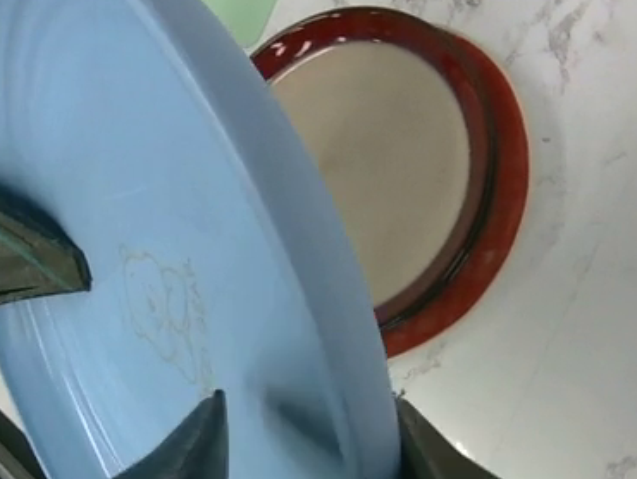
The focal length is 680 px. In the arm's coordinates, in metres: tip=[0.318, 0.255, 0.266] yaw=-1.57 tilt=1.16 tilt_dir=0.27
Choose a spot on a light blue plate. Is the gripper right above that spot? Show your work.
Light blue plate: at (83, 81)
Going straight down, the gripper lands at: (306, 414)
Gap right in the image ≈ -0.047 m
Gap up in the image ≈ 0.083 m
Image right, in the arm's axes = (cos(yaw), sin(yaw)) = (cos(-1.57), sin(-1.57)) = (0.001, -1.000)
Image up, in the arm's axes = (-sin(yaw), cos(yaw)) = (1.000, 0.001)
Move = gap right × image right + gap up × image up = -0.047 × (0.001, -1.000) + 0.083 × (1.000, 0.001) = (0.083, 0.047) m
New position = tip + move = (0.318, 0.255) + (0.083, 0.047) = (0.401, 0.302) m
Length of the move = √(0.083² + 0.047²) = 0.095 m
Lined up (within 0.02 m)? 0.095 ≥ 0.02, so no
